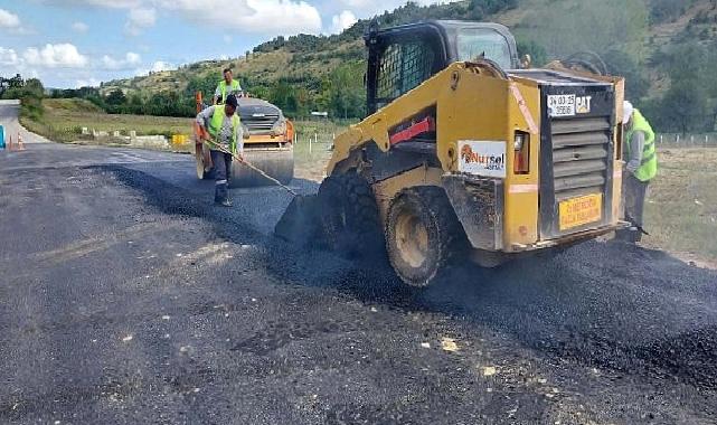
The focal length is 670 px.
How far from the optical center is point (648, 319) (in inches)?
175

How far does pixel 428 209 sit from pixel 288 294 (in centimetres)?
128

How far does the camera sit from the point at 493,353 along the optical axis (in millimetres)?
3975

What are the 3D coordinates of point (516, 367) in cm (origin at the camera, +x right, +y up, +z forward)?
(89, -87, 377)

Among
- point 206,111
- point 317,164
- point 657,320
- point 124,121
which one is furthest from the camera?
point 124,121

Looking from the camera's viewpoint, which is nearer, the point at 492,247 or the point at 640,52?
the point at 492,247

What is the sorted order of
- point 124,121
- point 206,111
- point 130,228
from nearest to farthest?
point 130,228, point 206,111, point 124,121

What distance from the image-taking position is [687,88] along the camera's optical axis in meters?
33.9

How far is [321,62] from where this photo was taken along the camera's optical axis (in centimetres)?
7994

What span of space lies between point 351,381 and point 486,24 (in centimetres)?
360

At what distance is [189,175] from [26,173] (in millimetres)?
3766

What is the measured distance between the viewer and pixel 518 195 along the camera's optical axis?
4488 mm

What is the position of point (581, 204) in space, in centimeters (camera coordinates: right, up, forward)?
(161, 6, 485)

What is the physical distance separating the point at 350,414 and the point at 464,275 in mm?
2288

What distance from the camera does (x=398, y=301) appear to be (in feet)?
16.3

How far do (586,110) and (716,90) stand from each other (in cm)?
3448

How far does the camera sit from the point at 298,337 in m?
4.32

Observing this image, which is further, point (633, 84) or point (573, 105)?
point (633, 84)

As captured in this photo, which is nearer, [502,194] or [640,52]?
[502,194]

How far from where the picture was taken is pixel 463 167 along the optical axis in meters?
4.73

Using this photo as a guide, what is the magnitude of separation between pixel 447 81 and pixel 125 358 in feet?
9.30

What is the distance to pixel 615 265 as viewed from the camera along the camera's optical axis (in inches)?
228

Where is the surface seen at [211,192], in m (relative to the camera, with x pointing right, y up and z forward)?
(-2.30, 0.31, 10.49)
